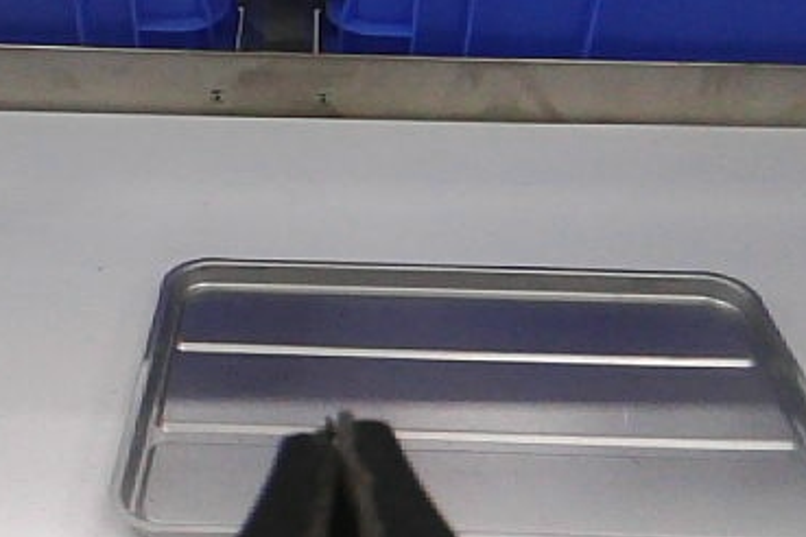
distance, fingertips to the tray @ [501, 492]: 24.1 cm
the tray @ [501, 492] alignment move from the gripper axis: right by 5.4 cm, down by 13.3 cm
